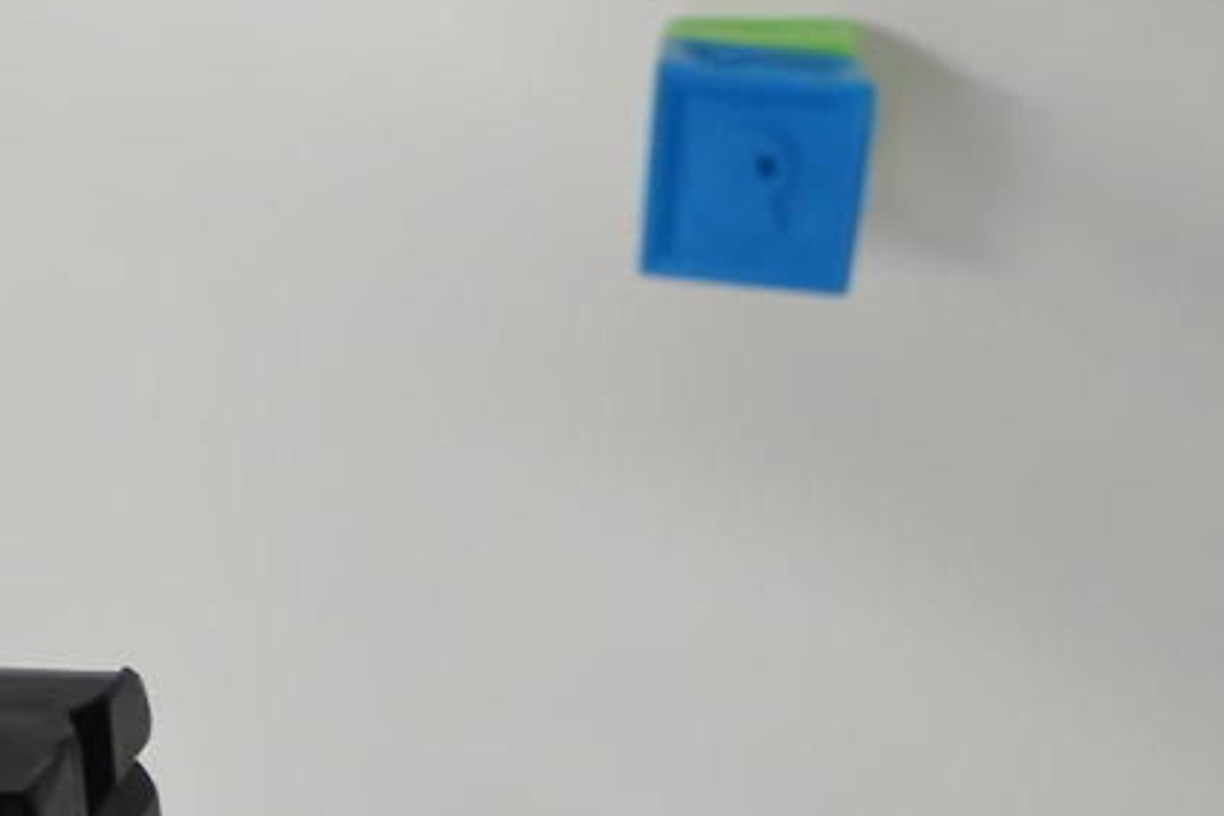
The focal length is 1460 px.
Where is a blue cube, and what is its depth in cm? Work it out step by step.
Position in the image: (756, 125)
Opposite edges: (653, 154), (866, 175)
Apparent size = sqrt((866 - 653)^2 + (175 - 154)^2) = 214 px
Real size: about 5.2 cm
Depth = focal length * real size / apparent size = 1460 * 5.2 / 214 = 35.5 cm
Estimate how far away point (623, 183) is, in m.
0.466
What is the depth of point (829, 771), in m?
0.525
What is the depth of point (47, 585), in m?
0.508
